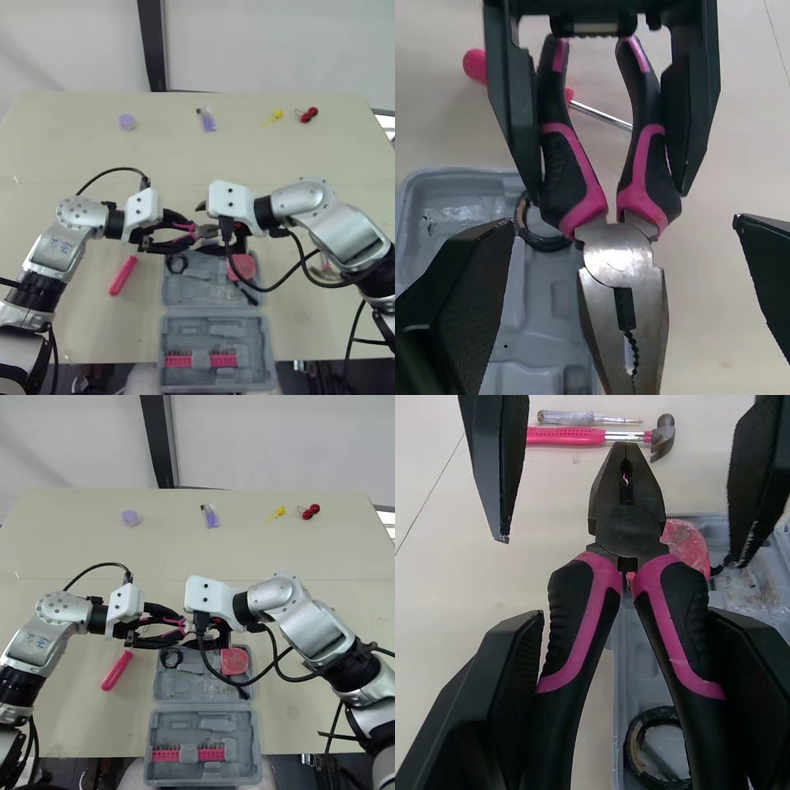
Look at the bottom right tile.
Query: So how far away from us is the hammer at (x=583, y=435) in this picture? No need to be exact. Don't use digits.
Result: Thirty-six centimetres.
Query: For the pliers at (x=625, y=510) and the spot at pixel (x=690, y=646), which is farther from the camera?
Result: The pliers at (x=625, y=510).
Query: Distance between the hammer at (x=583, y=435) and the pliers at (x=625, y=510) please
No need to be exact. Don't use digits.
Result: Twenty-seven centimetres.
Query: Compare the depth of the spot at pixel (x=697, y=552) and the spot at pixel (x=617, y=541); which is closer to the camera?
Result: The spot at pixel (x=617, y=541).
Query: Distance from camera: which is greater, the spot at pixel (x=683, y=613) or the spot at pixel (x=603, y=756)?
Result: The spot at pixel (x=603, y=756).
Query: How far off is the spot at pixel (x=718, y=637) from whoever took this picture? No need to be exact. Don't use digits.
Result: Eight centimetres.
